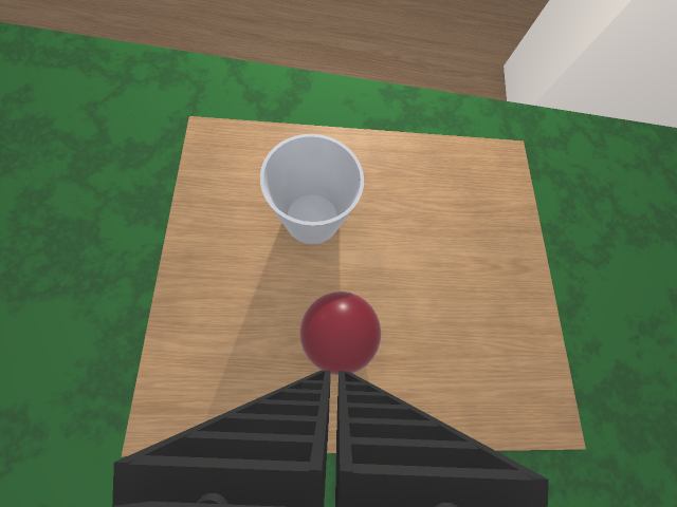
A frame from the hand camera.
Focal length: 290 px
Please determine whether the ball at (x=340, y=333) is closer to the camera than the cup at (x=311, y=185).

Yep.

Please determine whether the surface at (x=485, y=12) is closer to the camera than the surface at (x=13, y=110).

Nope.

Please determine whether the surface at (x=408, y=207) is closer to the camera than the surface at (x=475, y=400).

Nope.

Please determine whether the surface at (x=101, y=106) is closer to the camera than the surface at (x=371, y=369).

Nope.

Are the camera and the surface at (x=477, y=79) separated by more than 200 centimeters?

Nope.

